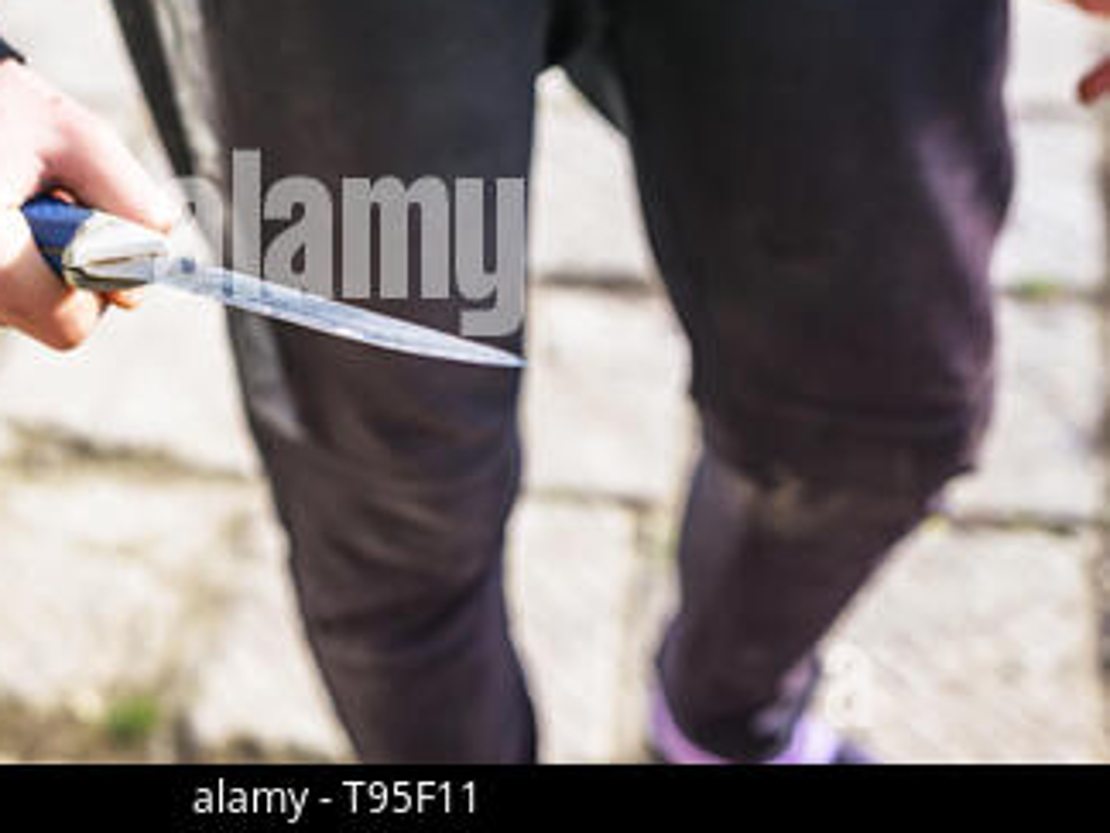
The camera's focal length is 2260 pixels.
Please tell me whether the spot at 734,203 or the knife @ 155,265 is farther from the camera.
the spot at 734,203

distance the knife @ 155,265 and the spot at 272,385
25.6 cm

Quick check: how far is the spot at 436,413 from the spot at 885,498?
20.7 cm

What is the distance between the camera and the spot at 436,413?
91.7 cm

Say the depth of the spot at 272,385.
95.4 cm

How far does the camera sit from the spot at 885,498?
97.2 cm

